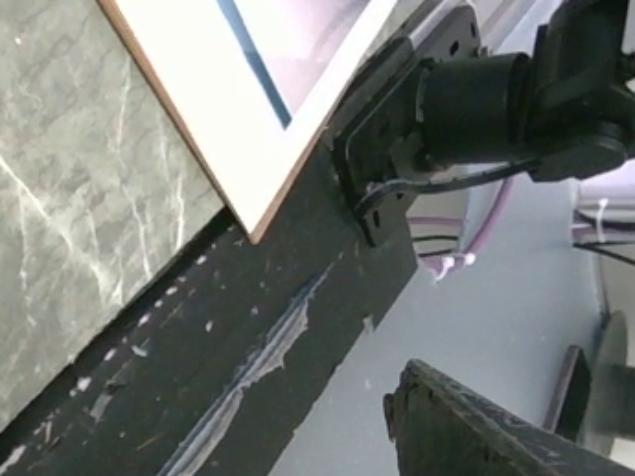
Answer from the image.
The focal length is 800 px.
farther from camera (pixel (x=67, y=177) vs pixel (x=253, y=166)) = pixel (x=253, y=166)
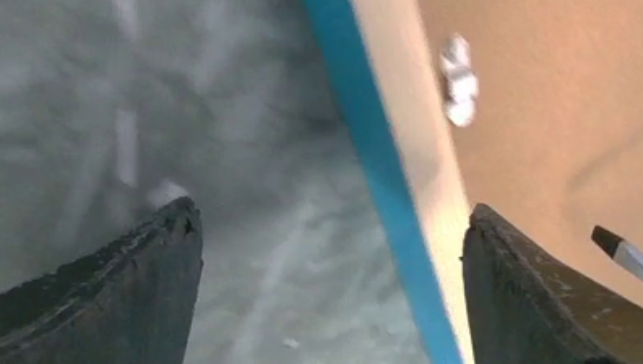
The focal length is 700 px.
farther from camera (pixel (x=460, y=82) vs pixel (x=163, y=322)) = pixel (x=460, y=82)
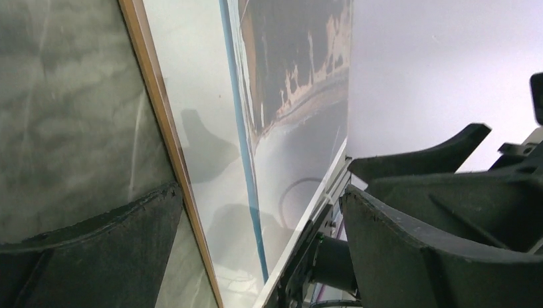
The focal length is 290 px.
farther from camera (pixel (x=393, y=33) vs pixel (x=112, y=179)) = pixel (x=393, y=33)
